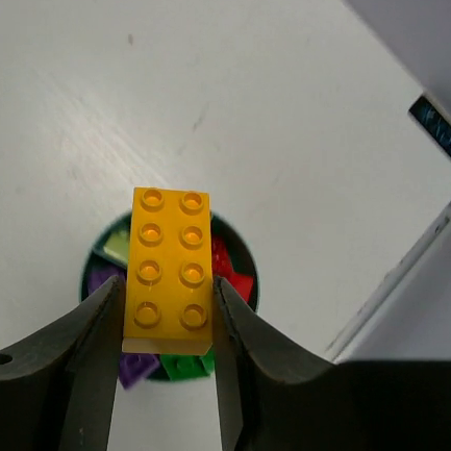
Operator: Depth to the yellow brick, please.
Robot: Roughly 145mm
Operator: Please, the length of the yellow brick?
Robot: Roughly 65mm
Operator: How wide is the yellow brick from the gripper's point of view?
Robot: Roughly 30mm
